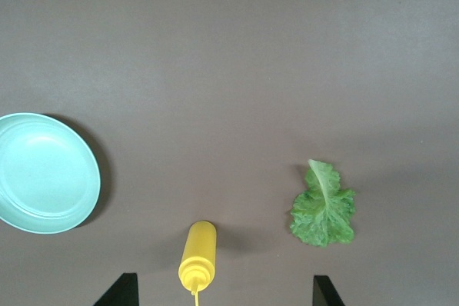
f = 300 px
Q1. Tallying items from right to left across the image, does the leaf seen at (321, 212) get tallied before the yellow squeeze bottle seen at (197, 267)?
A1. Yes.

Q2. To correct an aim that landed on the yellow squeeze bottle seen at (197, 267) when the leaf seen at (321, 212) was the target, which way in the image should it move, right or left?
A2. Right.

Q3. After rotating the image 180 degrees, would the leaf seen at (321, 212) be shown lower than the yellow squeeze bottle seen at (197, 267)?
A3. Yes.

